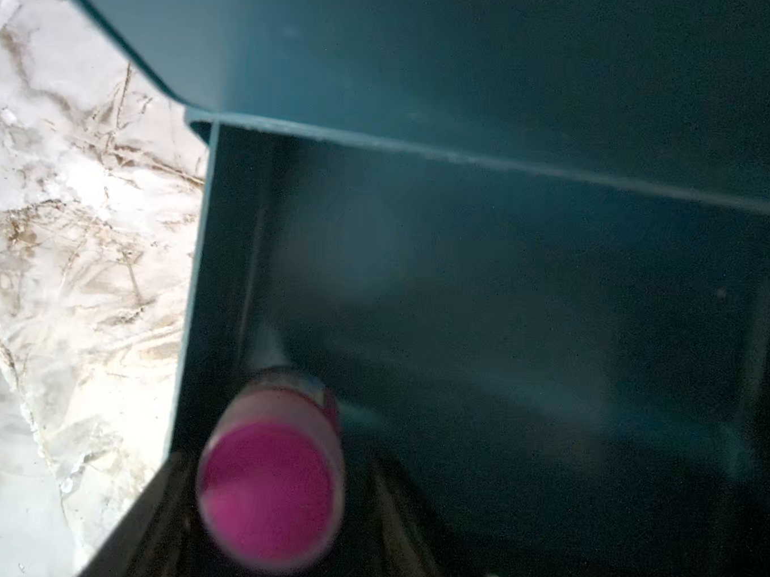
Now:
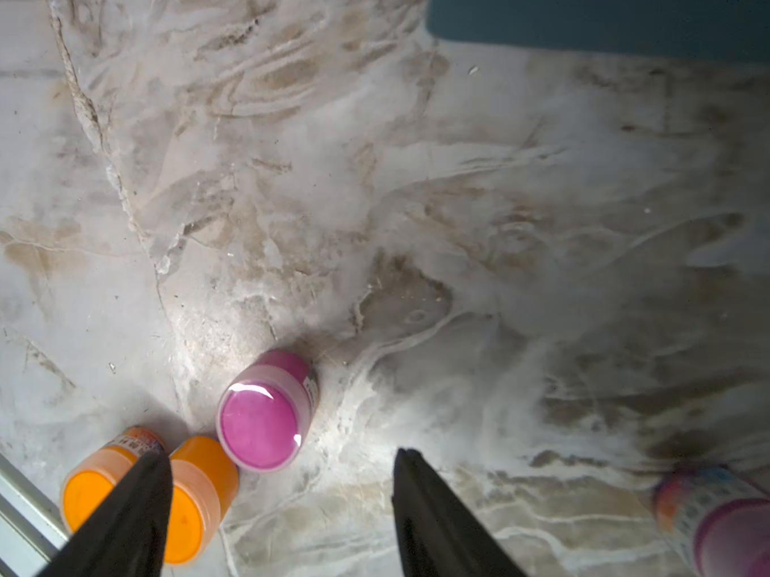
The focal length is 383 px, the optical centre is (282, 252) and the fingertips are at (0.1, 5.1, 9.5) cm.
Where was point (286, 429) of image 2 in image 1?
out of view
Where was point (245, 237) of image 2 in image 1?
[131, 467]
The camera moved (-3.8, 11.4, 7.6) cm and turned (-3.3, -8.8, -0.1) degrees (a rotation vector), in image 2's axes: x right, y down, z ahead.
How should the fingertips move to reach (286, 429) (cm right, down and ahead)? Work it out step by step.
Match in image 1: out of view, so can't triangulate
Estimated depth ≈ 13.3 cm
Right of the camera ≈ 0.1 cm
Down from the camera ≈ 5.8 cm
Offset = (right, down, depth) − fingertips = (0.1, 5.8, 13.3) − (0.1, 5.1, 9.5) = (0.0, 0.7, 3.8) cm
Between the fingers? no
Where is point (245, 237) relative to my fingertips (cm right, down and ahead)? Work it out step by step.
Match in image 1: (131, 467)
Lens distortion: small, but non-square pixels can throw off triangulation
Estimated depth ≈ 17.2 cm
Right of the camera = (x − centre x) × depth ÷ focal length = (245 − 282) × 17.2 ÷ 383 = -1.7 cm
Down from the camera = (y − centre y) × depth ÷ focal length = (237 − 252) × 17.2 ÷ 383 = -0.7 cm
Offset = (right, down, depth) − fingertips = (-1.7, -0.7, 17.2) − (0.1, 5.1, 9.5) = (-1.8, -5.8, 7.7) cm
Between the fingers? no
